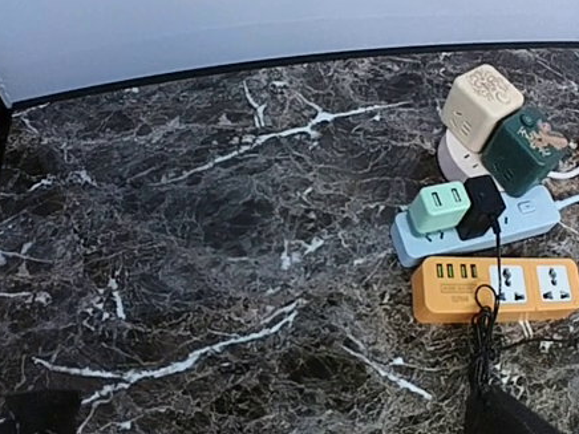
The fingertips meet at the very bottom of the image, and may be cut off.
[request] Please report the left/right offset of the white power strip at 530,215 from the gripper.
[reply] About 9.5 in right, I think.
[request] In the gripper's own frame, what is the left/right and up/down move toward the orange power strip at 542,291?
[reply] Shift 9.1 in right and 5.4 in down.
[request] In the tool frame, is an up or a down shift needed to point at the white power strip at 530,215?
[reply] Shift down.
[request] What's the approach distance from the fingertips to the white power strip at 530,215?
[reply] Approximately 10.8 in.
